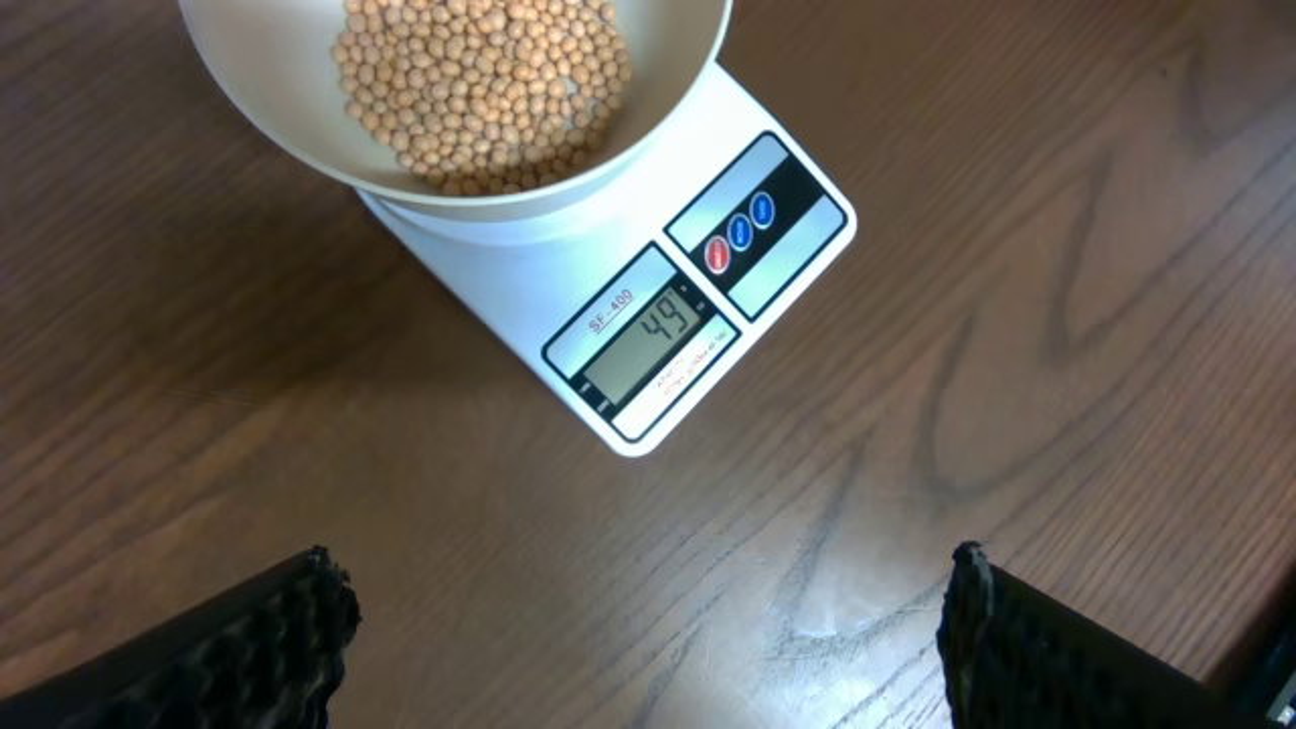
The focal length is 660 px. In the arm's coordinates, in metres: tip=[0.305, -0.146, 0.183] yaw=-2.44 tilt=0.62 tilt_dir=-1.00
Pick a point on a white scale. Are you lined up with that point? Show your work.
White scale: pixel (651, 276)
Spot straight below the gripper: (607, 514)
Gap right in the image ≈ 0.015 m
Gap up in the image ≈ 0.098 m
Image right, in the arm's axes = (cos(yaw), sin(yaw)) = (cos(-2.44), sin(-2.44)) = (-0.764, -0.645)
Image up, in the arm's axes = (-sin(yaw), cos(yaw)) = (0.645, -0.764)
Move = gap right · image right + gap up · image up = 0.015 · (-0.764, -0.645) + 0.098 · (0.645, -0.764) = (0.052, -0.085) m
Target = tip + move = (0.305, -0.146) + (0.052, -0.085) = (0.357, -0.231) m
Distance to move = √(0.052² + (-0.085)²) = 0.100 m
Lined up (within 0.02 m)? 0.100 ≥ 0.02, so no
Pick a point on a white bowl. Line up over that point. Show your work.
White bowl: pixel (264, 39)
Spot straight below the gripper: (607, 514)
Gap right in the image ≈ -0.121 m
Gap up in the image ≈ 0.159 m
Image right, in the arm's axes = (cos(yaw), sin(yaw)) = (cos(-2.44), sin(-2.44)) = (-0.764, -0.645)
Image up, in the arm's axes = (-sin(yaw), cos(yaw)) = (0.645, -0.764)
Move = gap right · image right + gap up · image up = -0.121 · (-0.764, -0.645) + 0.159 · (0.645, -0.764) = (0.195, -0.043) m
Target = tip + move = (0.305, -0.146) + (0.195, -0.043) = (0.500, -0.189) m
Distance to move = √(0.195² + (-0.043)²) = 0.200 m
Lined up to begin with (within 0.02 m)? 0.200 ≥ 0.02, so no
